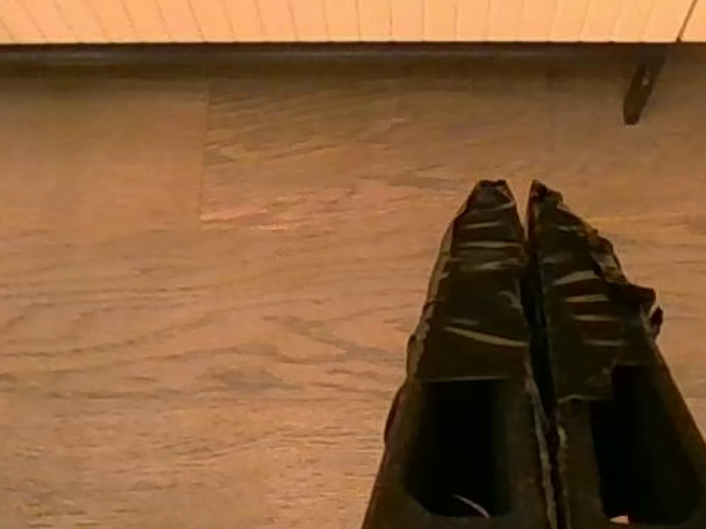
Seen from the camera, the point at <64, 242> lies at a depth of 0.76 m.
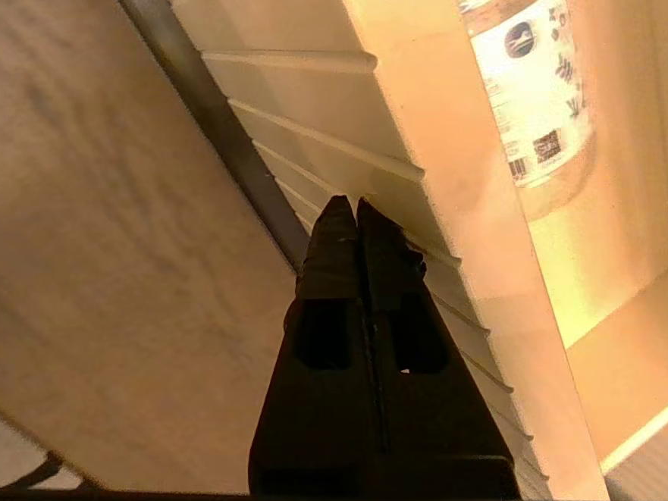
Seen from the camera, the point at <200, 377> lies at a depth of 0.57 m.
